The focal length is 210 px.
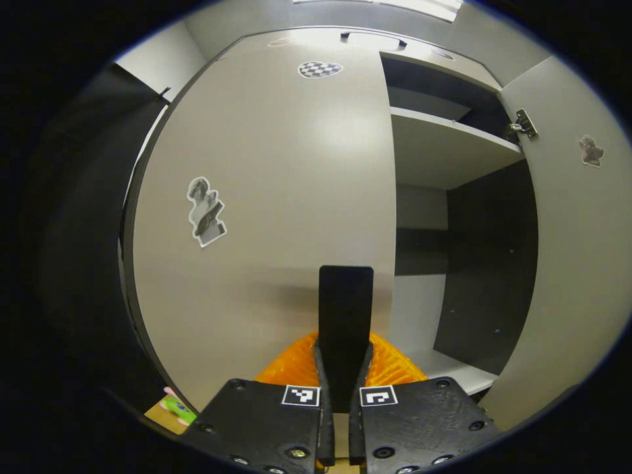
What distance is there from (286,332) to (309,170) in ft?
0.47

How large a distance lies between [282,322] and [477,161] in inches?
14.51

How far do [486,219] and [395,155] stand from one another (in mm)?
228

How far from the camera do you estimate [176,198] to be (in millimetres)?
156

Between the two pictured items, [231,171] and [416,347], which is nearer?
[231,171]

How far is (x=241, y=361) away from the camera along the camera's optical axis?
0.481ft

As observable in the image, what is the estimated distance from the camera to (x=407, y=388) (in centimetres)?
5.7

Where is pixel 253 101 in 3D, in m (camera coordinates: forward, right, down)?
(0.160, -0.068, -0.150)

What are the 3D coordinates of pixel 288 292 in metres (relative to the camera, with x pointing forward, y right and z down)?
(0.150, -0.021, 0.046)

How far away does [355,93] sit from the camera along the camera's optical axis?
6.23 inches

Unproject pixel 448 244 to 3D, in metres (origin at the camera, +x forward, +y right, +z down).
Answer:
(0.443, 0.324, 0.021)

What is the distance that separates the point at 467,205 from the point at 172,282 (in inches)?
20.28

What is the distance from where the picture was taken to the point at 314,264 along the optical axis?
0.492 ft

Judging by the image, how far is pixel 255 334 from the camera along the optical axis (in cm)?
14.8

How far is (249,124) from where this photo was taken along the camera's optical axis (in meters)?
0.16

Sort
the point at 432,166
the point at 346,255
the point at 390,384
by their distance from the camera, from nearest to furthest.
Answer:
the point at 390,384
the point at 346,255
the point at 432,166

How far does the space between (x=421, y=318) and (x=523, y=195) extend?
404mm

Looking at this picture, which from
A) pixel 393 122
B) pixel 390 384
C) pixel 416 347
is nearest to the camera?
pixel 390 384

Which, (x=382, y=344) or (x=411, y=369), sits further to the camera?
(x=382, y=344)

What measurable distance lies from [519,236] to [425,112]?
1.116 feet

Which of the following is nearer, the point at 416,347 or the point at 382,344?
the point at 382,344

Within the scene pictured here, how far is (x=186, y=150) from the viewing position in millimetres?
158

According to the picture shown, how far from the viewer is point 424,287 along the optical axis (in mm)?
450
